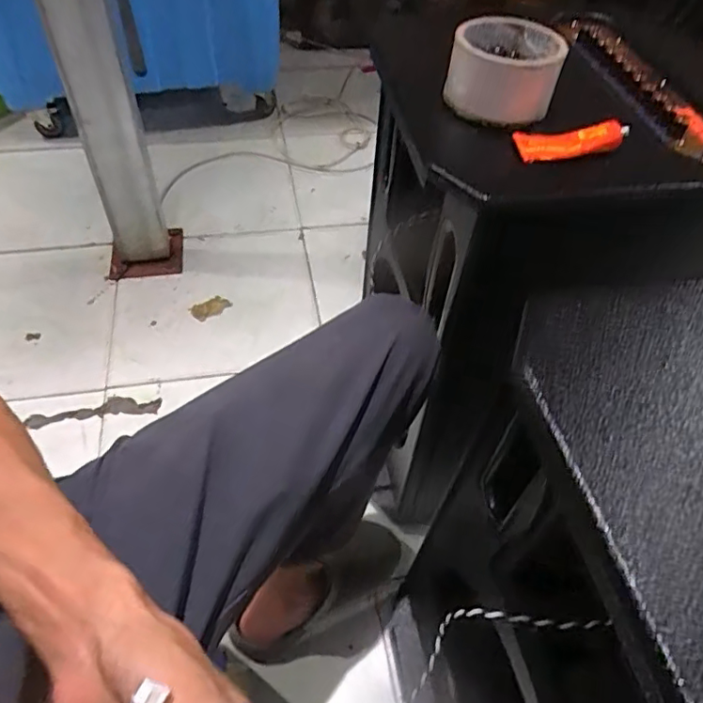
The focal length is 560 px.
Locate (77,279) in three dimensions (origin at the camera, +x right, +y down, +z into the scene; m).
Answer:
(-0.559, -0.147, 1.127)

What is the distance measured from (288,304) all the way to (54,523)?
83.4 cm

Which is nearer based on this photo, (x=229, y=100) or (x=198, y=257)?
(x=198, y=257)

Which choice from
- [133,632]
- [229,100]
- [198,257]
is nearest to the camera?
[133,632]

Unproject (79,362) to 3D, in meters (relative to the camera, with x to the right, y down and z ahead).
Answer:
(-0.494, 0.019, 1.004)

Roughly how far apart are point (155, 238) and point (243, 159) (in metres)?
0.380

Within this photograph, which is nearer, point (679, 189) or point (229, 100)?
point (679, 189)

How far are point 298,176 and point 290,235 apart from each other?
0.194 meters

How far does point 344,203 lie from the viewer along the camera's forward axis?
4.152 feet

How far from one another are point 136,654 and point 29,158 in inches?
55.32

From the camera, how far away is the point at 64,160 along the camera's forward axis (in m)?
1.303

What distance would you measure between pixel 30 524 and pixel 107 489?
0.112m

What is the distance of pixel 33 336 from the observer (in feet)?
3.362

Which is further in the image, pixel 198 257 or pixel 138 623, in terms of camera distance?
pixel 198 257

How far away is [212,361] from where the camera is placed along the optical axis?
1.020 metres

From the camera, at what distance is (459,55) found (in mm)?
442

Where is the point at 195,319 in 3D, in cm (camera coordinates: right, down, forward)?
(-30.4, -6.4, 108.4)

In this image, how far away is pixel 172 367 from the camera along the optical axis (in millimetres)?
1000

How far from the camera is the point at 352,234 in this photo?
120.1cm

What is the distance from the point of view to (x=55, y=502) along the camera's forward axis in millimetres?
307

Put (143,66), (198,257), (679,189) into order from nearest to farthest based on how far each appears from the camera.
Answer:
(679,189) → (198,257) → (143,66)

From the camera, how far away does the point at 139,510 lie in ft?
1.266

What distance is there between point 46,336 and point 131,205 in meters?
0.292
